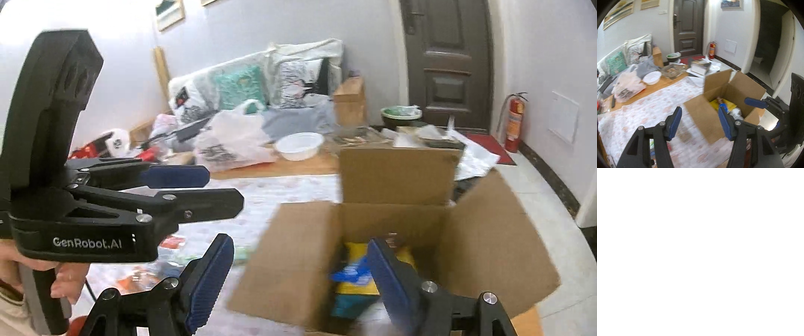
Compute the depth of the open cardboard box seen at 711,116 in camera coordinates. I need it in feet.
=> 0.7
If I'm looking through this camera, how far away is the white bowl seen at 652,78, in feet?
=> 1.6
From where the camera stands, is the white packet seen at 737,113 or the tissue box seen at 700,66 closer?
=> white packet
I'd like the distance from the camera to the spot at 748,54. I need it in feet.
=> 4.2
